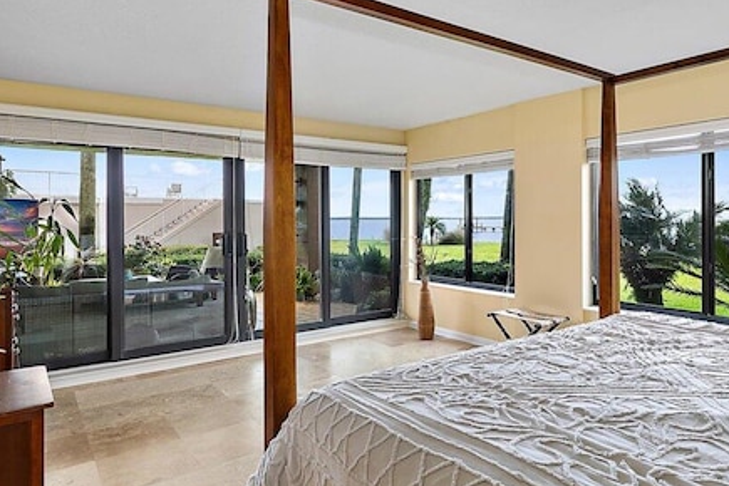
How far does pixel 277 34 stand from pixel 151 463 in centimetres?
234

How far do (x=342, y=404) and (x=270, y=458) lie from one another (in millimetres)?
360

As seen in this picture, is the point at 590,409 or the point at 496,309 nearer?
the point at 590,409

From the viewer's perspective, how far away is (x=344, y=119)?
5381mm

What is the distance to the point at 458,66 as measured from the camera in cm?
354

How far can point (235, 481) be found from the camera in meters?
2.58

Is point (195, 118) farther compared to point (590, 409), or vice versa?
point (195, 118)

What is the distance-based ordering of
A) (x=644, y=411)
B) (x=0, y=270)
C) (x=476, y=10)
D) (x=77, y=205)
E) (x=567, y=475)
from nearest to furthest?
1. (x=567, y=475)
2. (x=644, y=411)
3. (x=0, y=270)
4. (x=476, y=10)
5. (x=77, y=205)

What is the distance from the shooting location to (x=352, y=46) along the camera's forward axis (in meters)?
3.15

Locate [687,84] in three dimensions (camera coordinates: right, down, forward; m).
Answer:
(2.28, -1.12, 3.40)

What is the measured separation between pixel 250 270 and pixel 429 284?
201 centimetres

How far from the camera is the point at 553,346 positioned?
6.63ft

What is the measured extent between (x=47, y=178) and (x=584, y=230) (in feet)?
14.6

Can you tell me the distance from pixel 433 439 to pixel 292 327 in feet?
2.28

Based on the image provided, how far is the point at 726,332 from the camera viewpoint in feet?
7.10

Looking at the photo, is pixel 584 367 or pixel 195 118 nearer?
pixel 584 367

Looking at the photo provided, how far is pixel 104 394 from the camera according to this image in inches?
153

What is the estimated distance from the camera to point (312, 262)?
5.58 metres

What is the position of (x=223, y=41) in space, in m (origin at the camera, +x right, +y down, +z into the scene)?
(-0.84, -1.22, 3.04)

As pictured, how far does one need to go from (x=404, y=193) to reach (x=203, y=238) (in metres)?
2.41

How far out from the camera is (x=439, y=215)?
5.72 metres

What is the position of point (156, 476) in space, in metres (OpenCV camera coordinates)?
(-1.06, 1.20, 2.64)

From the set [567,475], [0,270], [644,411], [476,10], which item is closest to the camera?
[567,475]
